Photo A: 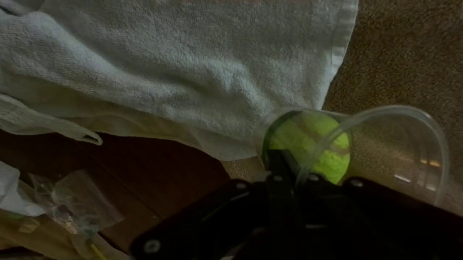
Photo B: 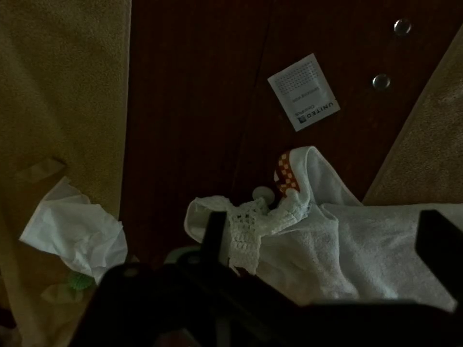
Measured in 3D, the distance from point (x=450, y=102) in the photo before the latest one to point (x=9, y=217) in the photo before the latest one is 79.3 cm.
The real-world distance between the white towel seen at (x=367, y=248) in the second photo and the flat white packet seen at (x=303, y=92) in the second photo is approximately 25.4 cm.
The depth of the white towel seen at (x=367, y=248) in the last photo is 51.6 cm.
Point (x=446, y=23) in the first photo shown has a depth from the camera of 27.0 cm.
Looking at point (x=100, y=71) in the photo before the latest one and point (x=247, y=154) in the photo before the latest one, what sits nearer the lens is point (x=100, y=71) in the photo before the latest one.
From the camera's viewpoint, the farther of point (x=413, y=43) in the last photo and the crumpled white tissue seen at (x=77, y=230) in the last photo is the crumpled white tissue seen at (x=77, y=230) in the last photo.
